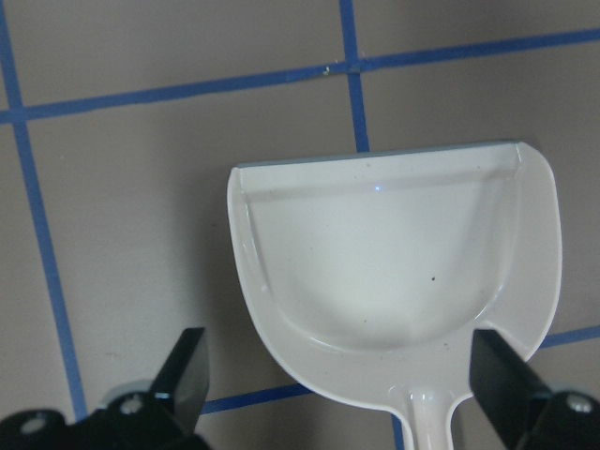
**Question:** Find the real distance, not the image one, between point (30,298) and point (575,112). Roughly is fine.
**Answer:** about 44 cm

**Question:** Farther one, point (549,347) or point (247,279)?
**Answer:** point (549,347)

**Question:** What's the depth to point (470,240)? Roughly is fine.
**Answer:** about 34 cm

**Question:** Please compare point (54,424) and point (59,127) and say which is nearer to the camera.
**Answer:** point (54,424)

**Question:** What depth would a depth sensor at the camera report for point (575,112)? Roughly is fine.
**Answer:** about 35 cm

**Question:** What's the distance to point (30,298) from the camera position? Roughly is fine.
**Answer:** about 32 cm

